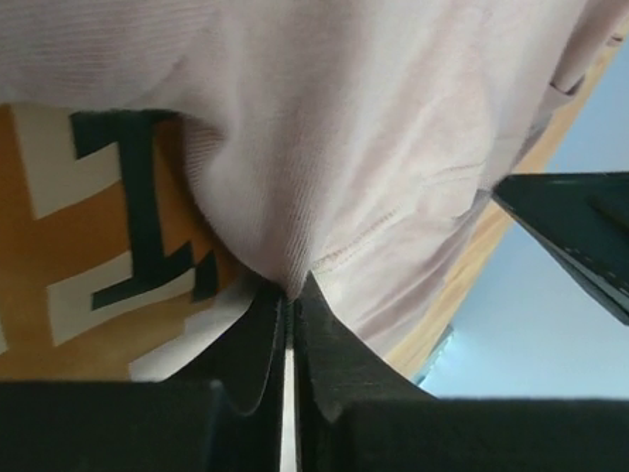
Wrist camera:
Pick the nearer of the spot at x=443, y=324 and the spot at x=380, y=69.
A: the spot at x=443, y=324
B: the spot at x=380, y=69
B: the spot at x=380, y=69
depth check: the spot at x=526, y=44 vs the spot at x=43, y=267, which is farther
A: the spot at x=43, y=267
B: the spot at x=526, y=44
B: the spot at x=526, y=44
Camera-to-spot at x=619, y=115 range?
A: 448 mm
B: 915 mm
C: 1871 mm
A: 448 mm
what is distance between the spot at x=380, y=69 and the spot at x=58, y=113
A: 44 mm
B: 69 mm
B: 69 mm
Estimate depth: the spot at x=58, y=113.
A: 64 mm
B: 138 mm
A: 64 mm
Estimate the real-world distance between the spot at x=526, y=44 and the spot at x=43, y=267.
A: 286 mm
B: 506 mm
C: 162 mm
C: 162 mm
